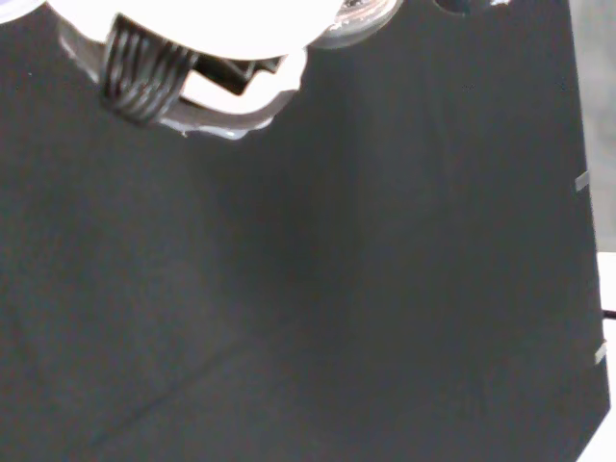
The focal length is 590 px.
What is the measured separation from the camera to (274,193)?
1.446 ft

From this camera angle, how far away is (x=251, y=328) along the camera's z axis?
0.44 m

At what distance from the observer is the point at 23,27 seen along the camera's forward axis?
316 mm

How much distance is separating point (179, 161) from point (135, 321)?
0.350ft

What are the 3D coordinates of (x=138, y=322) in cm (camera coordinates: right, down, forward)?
(-10.9, 5.8, 37.4)

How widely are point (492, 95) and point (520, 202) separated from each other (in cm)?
13.5

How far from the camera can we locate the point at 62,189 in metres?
0.34

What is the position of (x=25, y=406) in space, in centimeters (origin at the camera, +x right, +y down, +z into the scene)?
(-15.9, 9.8, 33.2)

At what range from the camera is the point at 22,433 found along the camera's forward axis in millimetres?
332

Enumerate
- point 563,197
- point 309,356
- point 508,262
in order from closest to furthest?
1. point 309,356
2. point 508,262
3. point 563,197

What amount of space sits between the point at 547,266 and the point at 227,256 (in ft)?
1.60

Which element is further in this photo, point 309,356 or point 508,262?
point 508,262

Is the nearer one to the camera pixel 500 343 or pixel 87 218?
pixel 87 218

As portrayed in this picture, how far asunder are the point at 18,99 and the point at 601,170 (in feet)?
3.27

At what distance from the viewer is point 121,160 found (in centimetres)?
35.8

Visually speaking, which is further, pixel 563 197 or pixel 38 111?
pixel 563 197

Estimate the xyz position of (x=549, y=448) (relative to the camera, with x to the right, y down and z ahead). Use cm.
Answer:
(31.9, 29.0, 79.4)

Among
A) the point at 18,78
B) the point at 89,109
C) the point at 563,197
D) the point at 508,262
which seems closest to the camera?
the point at 18,78

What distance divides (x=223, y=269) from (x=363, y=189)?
0.508 ft

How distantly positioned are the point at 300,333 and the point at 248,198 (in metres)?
0.12

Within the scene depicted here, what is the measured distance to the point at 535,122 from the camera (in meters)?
0.70

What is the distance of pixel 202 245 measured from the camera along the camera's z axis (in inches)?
15.80

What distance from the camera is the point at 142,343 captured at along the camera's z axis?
0.38 metres
